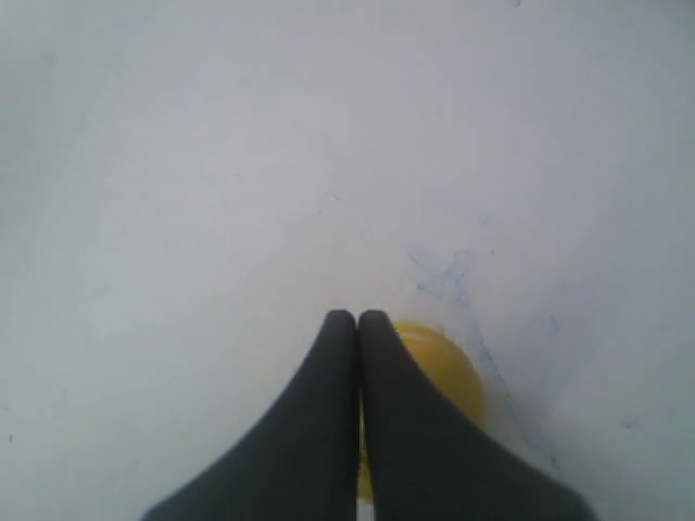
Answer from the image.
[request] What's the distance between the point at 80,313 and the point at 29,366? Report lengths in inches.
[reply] 1
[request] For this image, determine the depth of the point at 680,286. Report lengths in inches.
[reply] 8
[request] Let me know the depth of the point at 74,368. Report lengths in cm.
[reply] 22
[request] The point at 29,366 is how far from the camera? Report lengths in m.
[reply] 0.22
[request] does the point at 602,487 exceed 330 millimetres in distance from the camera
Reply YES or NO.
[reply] NO
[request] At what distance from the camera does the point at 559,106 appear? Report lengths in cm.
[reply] 22
